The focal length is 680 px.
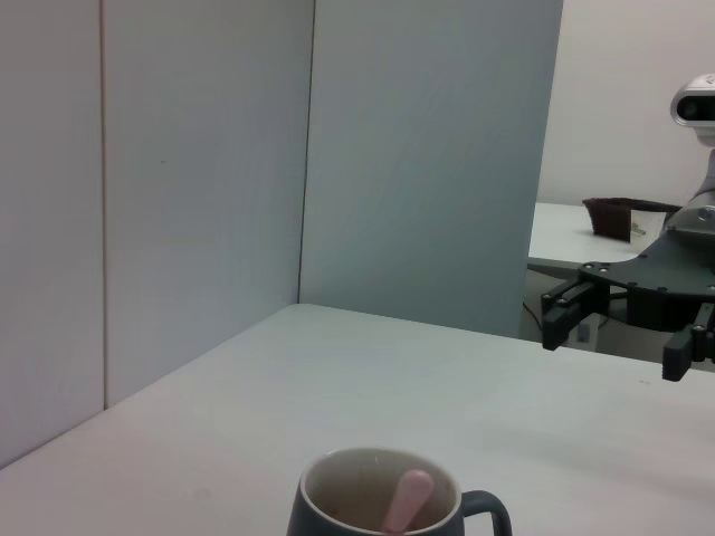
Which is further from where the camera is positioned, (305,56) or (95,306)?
(305,56)

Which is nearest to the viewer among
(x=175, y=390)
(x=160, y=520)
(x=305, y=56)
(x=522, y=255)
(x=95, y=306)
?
(x=160, y=520)

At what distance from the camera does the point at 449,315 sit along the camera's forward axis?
3.303 ft

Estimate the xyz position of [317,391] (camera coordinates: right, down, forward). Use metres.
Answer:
(-0.031, 0.116, 0.653)

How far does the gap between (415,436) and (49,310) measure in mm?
305

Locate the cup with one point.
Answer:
(381,511)

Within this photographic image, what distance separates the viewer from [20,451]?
50.6 centimetres

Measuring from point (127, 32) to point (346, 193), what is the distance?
0.427m

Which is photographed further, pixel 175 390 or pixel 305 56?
pixel 305 56

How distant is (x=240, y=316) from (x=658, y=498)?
0.466 metres

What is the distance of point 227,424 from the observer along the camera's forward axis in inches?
22.65

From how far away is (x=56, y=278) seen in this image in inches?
19.88

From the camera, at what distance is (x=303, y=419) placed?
0.593 metres

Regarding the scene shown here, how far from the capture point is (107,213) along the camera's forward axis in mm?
542

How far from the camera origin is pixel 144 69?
552mm

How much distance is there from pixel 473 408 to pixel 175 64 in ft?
1.335

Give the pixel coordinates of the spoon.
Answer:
[408,500]

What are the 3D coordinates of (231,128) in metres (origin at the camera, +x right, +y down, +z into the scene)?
(-0.120, -0.144, 0.692)

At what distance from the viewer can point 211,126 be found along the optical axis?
25.83 inches
